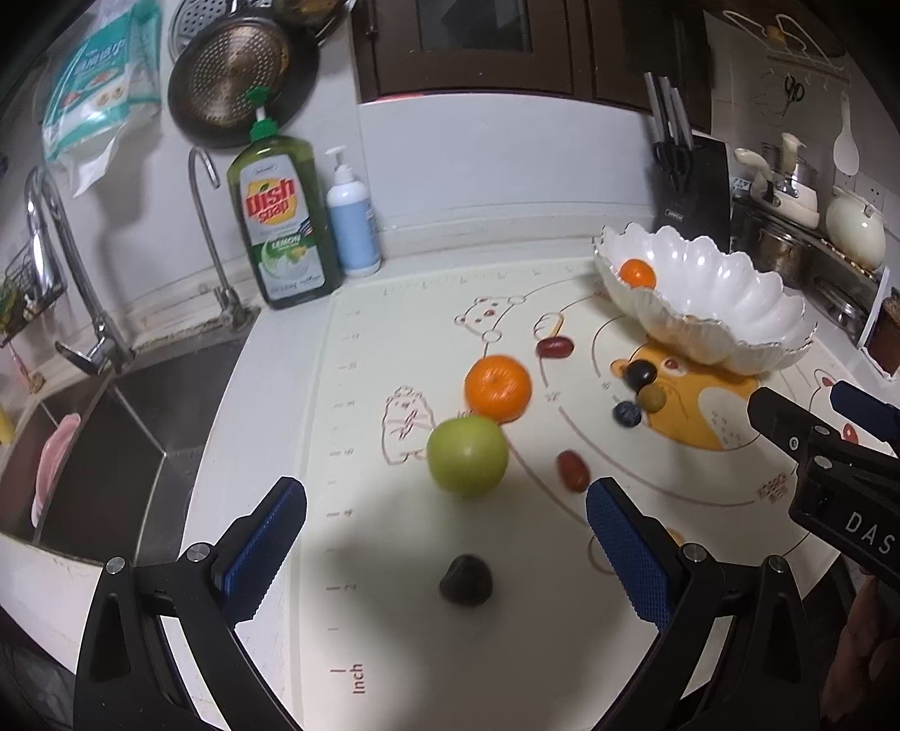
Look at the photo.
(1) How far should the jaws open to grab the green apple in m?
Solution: 0.045
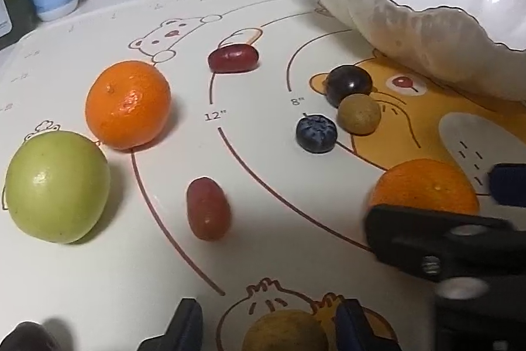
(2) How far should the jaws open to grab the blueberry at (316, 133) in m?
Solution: 0.021
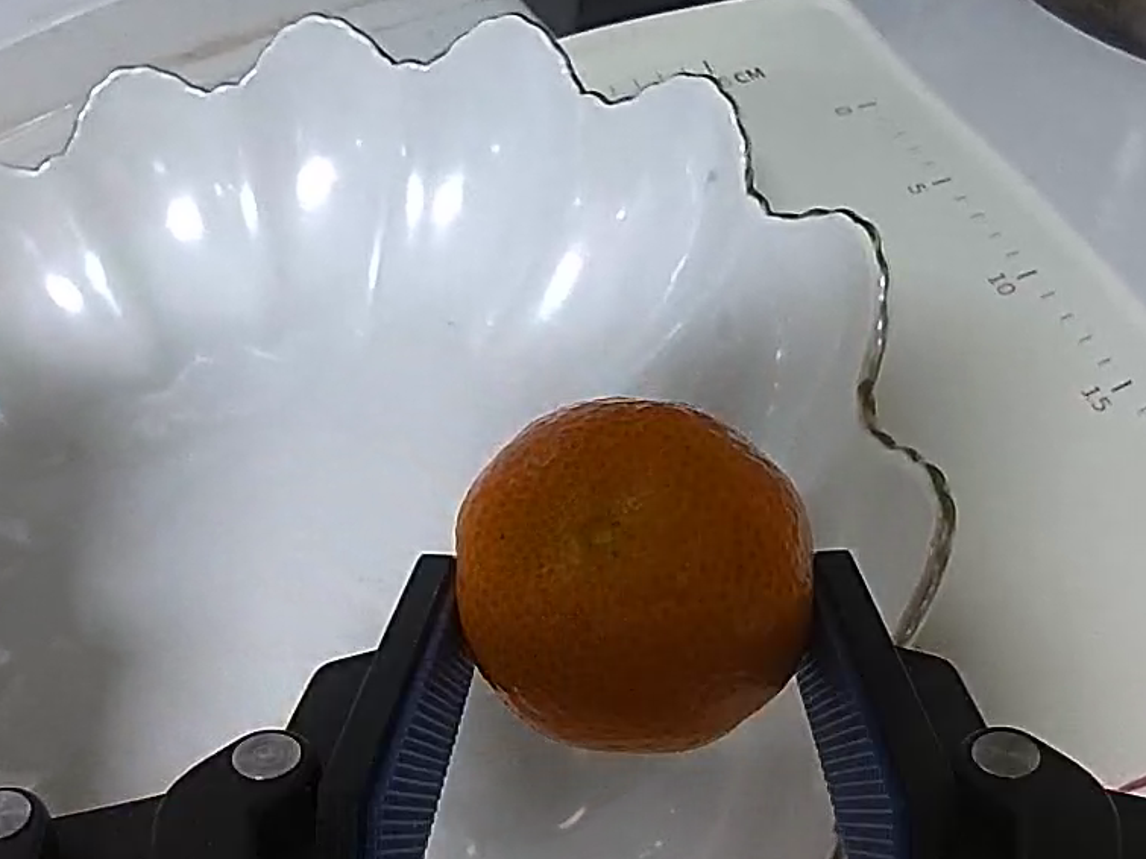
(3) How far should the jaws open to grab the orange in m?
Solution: 0.042
